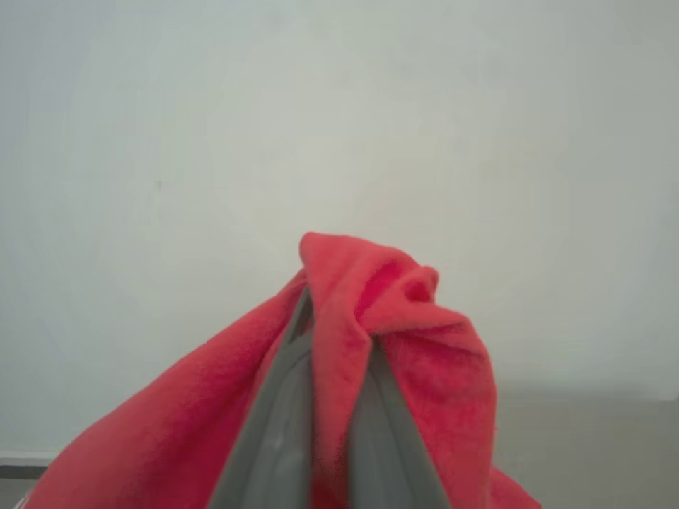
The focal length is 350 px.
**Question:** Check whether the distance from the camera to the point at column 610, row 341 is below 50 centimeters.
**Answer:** No

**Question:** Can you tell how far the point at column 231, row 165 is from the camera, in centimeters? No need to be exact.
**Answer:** Looks like 50 centimeters.

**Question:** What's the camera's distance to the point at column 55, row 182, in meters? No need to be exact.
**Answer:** The camera is 0.46 meters from the point at column 55, row 182.

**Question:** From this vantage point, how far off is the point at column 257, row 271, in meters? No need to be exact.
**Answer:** The camera is 0.56 meters from the point at column 257, row 271.

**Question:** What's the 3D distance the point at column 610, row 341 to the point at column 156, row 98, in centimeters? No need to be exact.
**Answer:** It comes to 100 centimeters.

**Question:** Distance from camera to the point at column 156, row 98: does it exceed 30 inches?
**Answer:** No

